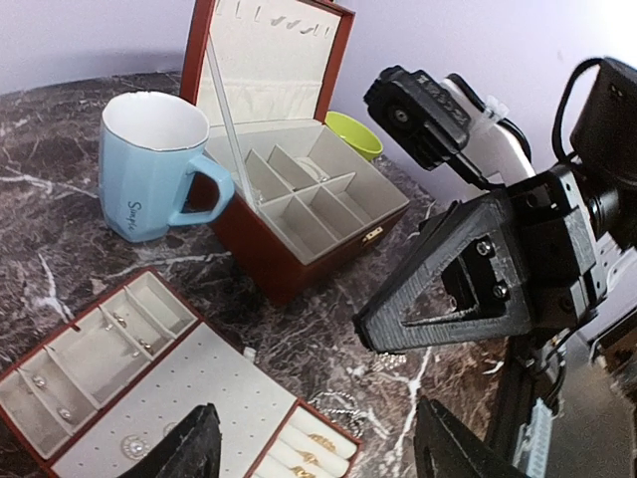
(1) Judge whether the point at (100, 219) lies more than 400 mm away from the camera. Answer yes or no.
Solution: No
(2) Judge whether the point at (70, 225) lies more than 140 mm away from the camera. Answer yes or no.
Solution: Yes
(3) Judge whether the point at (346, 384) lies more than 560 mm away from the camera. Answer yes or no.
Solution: No
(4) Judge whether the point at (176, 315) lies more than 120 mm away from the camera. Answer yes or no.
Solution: Yes
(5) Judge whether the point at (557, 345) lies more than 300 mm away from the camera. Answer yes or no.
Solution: Yes
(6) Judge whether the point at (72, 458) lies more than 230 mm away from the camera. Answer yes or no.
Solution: No
